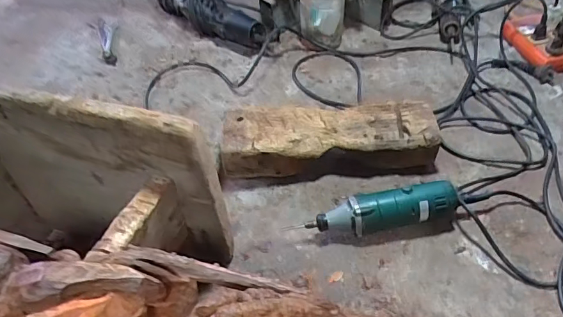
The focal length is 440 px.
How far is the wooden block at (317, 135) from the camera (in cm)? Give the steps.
Endpoints: (220, 146), (441, 138)
Real size ≈ 35.4 cm
Size in pixels = sqrt((441 - 220)^2 + (146 - 138)^2) = 221 px
Depth = focal length * real size / size in pixels = 440 * 35.4 / 221 = 70.5 cm
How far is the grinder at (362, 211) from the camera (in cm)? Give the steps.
Endpoints: (286, 228), (457, 191)
Real size ≈ 24.3 cm
Size in pixels = sqrt((457 - 286)^2 + (228 - 191)^2) = 175 px
Depth = focal length * real size / size in pixels = 440 * 24.3 / 175 = 61.1 cm
